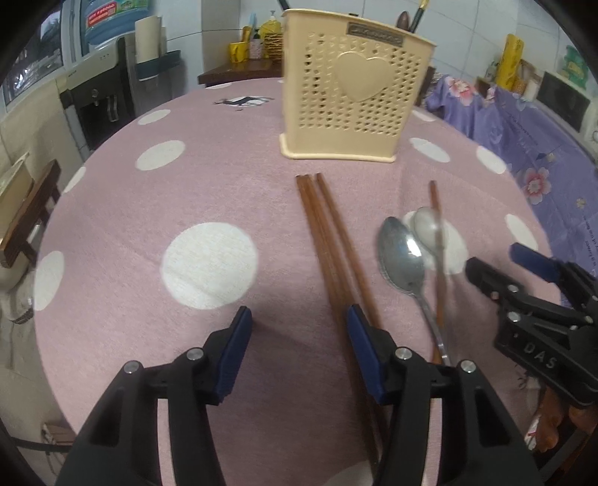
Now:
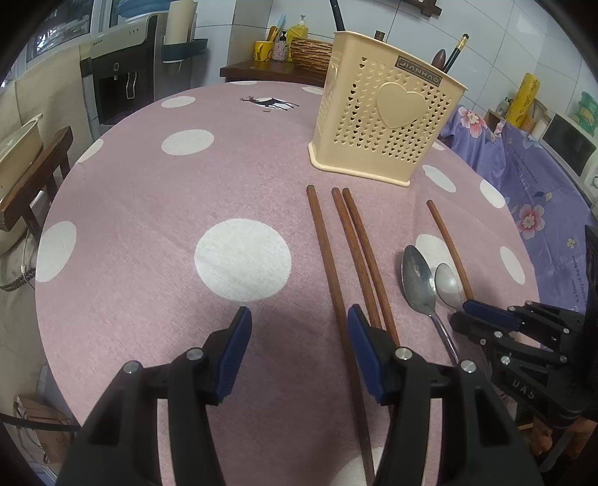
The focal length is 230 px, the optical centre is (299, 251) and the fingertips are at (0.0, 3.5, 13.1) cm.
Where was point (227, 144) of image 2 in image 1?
[197, 149]
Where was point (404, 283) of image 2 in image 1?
[389, 268]
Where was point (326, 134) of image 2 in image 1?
[290, 120]
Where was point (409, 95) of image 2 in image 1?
[370, 62]
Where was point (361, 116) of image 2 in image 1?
[323, 94]
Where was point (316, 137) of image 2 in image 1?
[285, 125]
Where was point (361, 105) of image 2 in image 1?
[320, 82]
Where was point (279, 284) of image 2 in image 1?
[244, 286]
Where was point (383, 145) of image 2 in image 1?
[355, 122]
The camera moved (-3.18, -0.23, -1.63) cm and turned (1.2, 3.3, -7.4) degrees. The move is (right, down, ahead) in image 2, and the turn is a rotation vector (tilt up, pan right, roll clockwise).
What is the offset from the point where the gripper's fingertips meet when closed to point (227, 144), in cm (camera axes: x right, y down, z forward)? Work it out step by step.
In image 1: (197, 149)
Lens distortion: too large to triangulate
Depth by eye ≈ 24.6 cm
Right of the camera ≈ -8.8 cm
Down from the camera ≈ -13.0 cm
From the fingertips = (right, down, depth) − fingertips = (-8.8, -13.0, 24.6) − (0.0, 3.5, 13.1) = (-8.8, -16.5, 11.5) cm
Is that point where the fingertips would close? no
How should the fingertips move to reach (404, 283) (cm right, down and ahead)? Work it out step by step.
In image 1: (389, 268)
Lens distortion: too large to triangulate
Depth by eye ≈ 16.5 cm
Right of the camera ≈ 8.2 cm
Down from the camera ≈ 2.5 cm
From the fingertips = (right, down, depth) − fingertips = (8.2, 2.5, 16.5) − (0.0, 3.5, 13.1) = (8.2, -1.0, 3.4) cm
Is that point where the fingertips would close? no
